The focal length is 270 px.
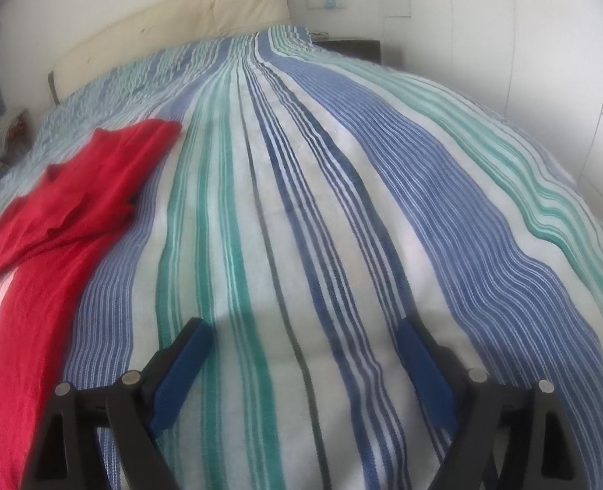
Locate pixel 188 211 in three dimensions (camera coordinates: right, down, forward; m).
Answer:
(-0.073, -0.022, 0.162)

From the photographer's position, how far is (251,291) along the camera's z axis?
0.358 ft

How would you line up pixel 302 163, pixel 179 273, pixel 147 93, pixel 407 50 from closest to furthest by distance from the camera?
pixel 179 273
pixel 302 163
pixel 147 93
pixel 407 50

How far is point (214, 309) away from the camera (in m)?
0.10

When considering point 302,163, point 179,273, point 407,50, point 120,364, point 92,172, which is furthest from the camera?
point 407,50

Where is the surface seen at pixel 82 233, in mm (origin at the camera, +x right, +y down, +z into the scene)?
(-162, -9, 151)

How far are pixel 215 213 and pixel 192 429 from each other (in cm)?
11.8

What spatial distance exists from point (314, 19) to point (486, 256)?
185.1cm

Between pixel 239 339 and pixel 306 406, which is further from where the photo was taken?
pixel 239 339

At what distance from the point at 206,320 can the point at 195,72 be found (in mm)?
1082

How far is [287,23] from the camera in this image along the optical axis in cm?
113.9

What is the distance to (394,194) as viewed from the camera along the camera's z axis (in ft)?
0.45

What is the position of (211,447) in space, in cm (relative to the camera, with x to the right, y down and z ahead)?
(-2.9, 6.5, 6.5)

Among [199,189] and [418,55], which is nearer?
[199,189]

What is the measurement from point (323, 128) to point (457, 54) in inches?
46.82

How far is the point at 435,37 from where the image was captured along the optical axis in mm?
904

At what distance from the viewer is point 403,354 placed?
8.1cm

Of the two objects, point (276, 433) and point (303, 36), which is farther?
point (303, 36)

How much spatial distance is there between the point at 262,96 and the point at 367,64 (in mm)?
201

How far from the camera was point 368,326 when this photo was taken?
0.296 ft

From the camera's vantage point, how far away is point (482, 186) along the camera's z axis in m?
0.13

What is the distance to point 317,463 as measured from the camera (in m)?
0.06

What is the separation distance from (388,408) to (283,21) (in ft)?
5.53
